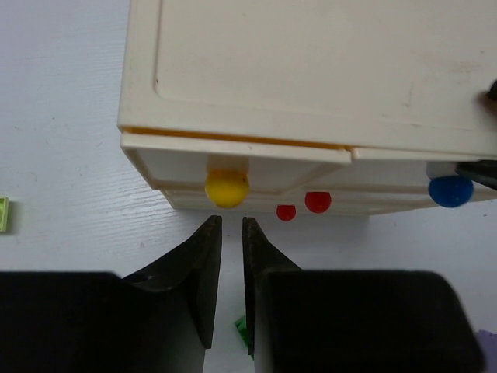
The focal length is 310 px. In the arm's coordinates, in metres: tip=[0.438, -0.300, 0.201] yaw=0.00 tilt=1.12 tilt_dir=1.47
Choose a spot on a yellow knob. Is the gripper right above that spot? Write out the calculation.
Yellow knob: pixel (227, 186)
Going straight down, the gripper lands at: (205, 243)
Error right in the picture ≈ -0.006 m, after correcting for the viewing angle (in raw pixels, the point is right of the landing spot)
Error up in the picture ≈ 0.013 m
Picture right, in the arm's axes = (cos(yaw), sin(yaw)) = (cos(0.00), sin(0.00)) = (1.000, 0.000)
Picture up, in the arm's axes = (-sin(yaw), cos(yaw)) = (0.000, 1.000)
Move = error right × picture right + error up × picture up = -0.006 × (1.000, 0.000) + 0.013 × (0.000, 1.000) = (-0.006, 0.013) m
Goal = tip + move = (0.438, -0.300) + (-0.006, 0.013) = (0.432, -0.287) m
Distance to move = √((-0.006)² + 0.013²) = 0.014 m
Lined up (within 0.02 m)? 0.014 < 0.02, so yes
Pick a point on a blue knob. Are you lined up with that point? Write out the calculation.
Blue knob: pixel (451, 192)
Going straight down, the gripper lands at: (205, 243)
Error right in the picture ≈ 0.091 m
Error up in the picture ≈ 0.011 m
Picture right, in the arm's axes = (cos(yaw), sin(yaw)) = (cos(0.00), sin(0.00)) = (1.000, 0.000)
Picture up, in the arm's axes = (-sin(yaw), cos(yaw)) = (0.000, 1.000)
Move = error right × picture right + error up × picture up = 0.091 × (1.000, 0.000) + 0.011 × (0.000, 1.000) = (0.091, 0.011) m
Goal = tip + move = (0.438, -0.300) + (0.091, 0.011) = (0.529, -0.289) m
Distance to move = √(0.091² + 0.011²) = 0.092 m
Lined up (within 0.02 m)? 0.092 ≥ 0.02, so no
